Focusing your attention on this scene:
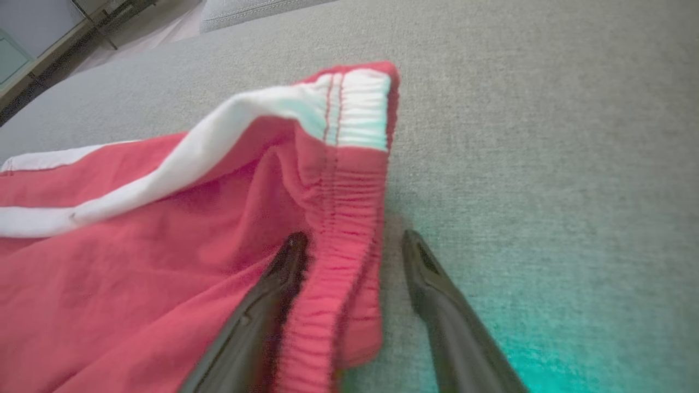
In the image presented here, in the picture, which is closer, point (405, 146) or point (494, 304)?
point (494, 304)

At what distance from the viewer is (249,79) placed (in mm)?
182

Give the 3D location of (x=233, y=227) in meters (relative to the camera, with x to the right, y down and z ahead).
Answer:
(-0.042, 0.003, 0.097)

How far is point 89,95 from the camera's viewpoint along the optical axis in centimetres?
27.1

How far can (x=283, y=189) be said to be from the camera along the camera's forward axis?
9.0cm

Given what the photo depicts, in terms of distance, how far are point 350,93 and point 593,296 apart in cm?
9.1

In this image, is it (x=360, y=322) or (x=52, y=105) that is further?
(x=52, y=105)

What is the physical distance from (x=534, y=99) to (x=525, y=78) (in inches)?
0.57

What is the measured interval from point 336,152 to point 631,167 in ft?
0.335

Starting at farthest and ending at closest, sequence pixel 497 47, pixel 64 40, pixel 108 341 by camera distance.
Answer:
1. pixel 64 40
2. pixel 497 47
3. pixel 108 341

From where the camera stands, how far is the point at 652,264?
7.5 cm

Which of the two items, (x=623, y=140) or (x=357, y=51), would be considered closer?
(x=623, y=140)

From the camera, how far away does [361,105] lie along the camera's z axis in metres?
0.075

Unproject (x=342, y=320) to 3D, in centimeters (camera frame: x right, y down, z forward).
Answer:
(-0.2, 2.8, 7.4)

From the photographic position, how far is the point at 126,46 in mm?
1616

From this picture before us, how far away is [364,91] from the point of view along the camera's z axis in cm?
7.7

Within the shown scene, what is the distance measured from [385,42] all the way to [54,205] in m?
0.200

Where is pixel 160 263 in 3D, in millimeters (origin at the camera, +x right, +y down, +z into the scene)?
(-69, 16, 97)

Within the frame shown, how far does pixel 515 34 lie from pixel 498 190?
0.103 meters

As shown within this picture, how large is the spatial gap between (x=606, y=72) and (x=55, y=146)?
1.258 ft

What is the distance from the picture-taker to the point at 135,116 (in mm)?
202

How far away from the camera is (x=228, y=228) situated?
0.321ft

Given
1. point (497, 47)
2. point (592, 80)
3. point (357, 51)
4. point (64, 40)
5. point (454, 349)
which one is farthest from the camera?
point (64, 40)
